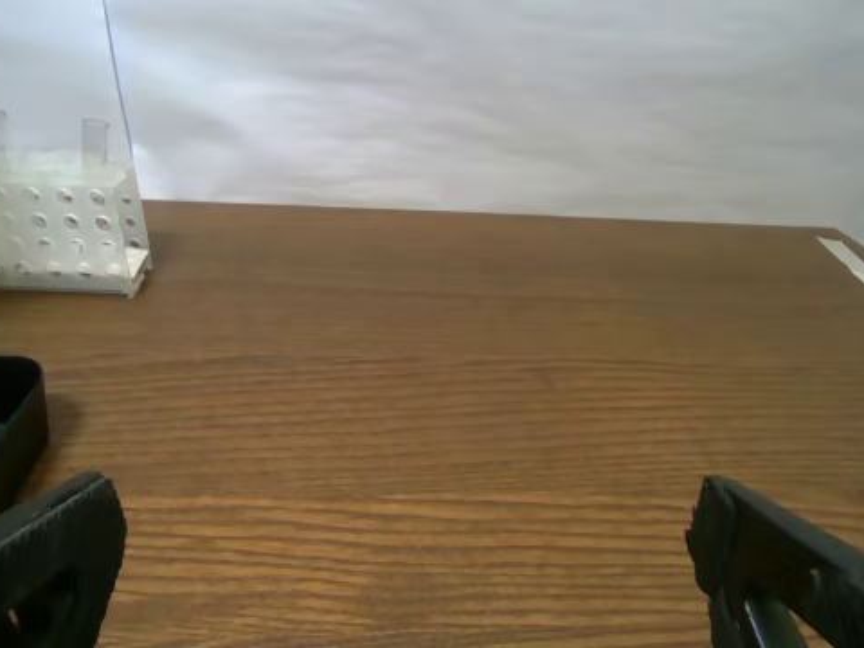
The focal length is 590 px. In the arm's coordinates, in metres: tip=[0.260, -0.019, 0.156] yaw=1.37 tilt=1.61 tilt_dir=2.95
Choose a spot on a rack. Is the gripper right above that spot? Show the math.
Rack: pixel (2, 227)
Going straight down, the gripper lands: below the picture
Gap right in the picture ≈ -0.300 m
Gap up in the picture ≈ 0.297 m
Picture right, in the arm's axes = (cos(yaw), sin(yaw)) = (cos(1.37), sin(1.37)) = (0.199, 0.980)
Picture up, in the arm's axes = (-sin(yaw), cos(yaw)) = (-0.980, 0.199)
Move = gap right * picture right + gap up * picture up = -0.300 * (0.199, 0.980) + 0.297 * (-0.980, 0.199) = (-0.351, -0.235) m
Goal = tip + move = (0.260, -0.019) + (-0.351, -0.235) = (-0.091, -0.254) m
Length of the move = sqrt((-0.351)^2 + (-0.235)^2) = 0.422 m
Lined up (within 0.02 m)? 0.422 >= 0.02, so no
